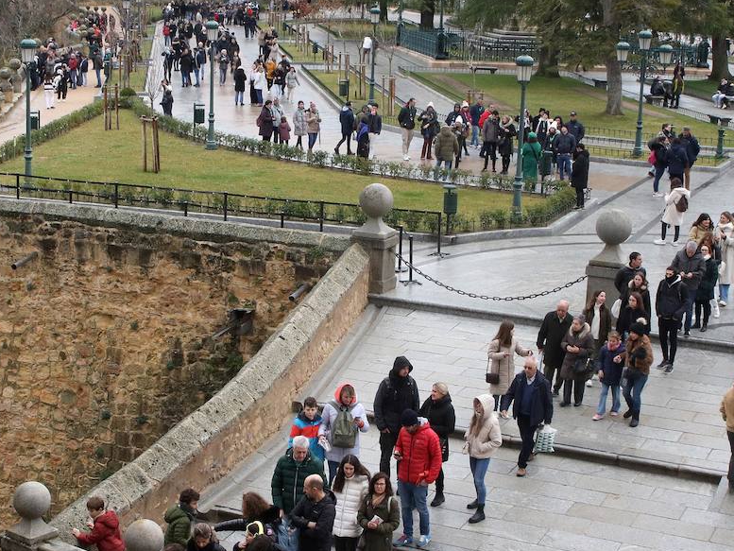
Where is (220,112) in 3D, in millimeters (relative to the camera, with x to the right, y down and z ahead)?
(-3985, -4422, 37614)

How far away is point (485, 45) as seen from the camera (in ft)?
170

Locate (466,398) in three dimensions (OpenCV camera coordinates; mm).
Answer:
(1027, 1274, 14452)

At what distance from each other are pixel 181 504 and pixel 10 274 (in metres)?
8.89

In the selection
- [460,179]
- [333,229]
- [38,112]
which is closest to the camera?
[333,229]

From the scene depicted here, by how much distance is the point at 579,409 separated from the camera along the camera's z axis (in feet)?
47.1

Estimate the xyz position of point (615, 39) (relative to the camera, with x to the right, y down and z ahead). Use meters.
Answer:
(6.96, -6.63, 39.32)

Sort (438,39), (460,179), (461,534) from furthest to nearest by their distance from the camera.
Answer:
1. (438,39)
2. (460,179)
3. (461,534)

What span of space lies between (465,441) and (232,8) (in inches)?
2375

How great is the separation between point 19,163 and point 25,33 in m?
31.1

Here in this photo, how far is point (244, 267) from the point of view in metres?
17.0

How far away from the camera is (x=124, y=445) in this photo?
17.7 metres

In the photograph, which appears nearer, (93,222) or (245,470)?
(245,470)

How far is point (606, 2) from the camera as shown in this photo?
38900 millimetres

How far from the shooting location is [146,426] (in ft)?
58.0

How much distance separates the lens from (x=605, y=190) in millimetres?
27344

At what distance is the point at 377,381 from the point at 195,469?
10.4 feet

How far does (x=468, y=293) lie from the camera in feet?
58.4

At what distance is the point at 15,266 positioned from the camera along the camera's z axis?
18.1 m

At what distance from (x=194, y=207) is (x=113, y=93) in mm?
17490

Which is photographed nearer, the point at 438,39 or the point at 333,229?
the point at 333,229

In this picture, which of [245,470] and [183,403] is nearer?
[245,470]

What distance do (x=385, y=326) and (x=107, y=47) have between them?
37889 mm
